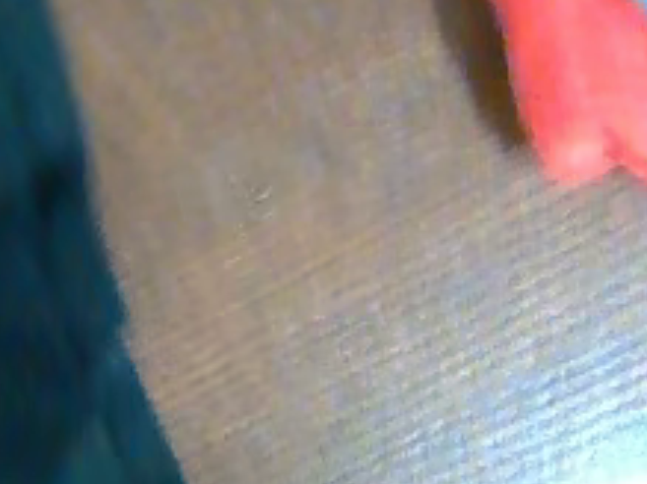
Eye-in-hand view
Looking at this photo, what's the depth of point (598, 393)? Measure in cm. Just the number. 17.1
Give me the depth of point (521, 246). Measure in cm. Just the number. 17.0
Depth to point (161, 160), please. Measure in cm. Just the number. 16.0
